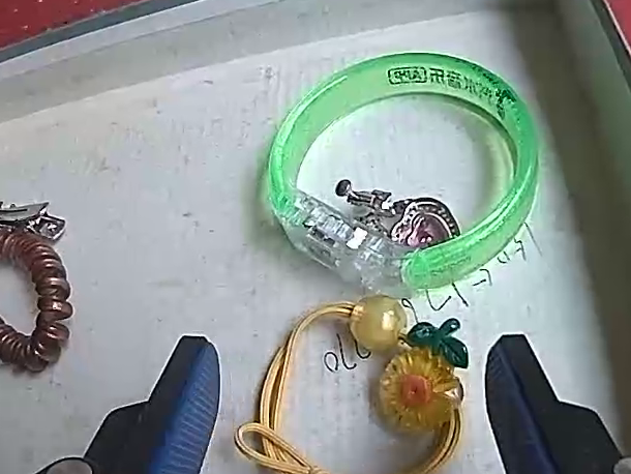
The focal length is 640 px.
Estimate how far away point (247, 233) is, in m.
0.187
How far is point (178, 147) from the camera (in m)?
0.215
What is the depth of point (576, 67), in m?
0.188
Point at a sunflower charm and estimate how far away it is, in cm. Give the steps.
Location: (420, 389)
Opposite edges: (413, 432), (431, 323)
Size in pixels = sqrt((431 - 413)^2 + (432 - 323)^2) = 110 px
Real size ≈ 2.6 cm
Depth = focal length * real size / size in pixels = 640 * 2.6 / 110 = 15.1 cm
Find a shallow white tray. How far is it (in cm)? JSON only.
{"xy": [139, 118], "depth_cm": 22.9}
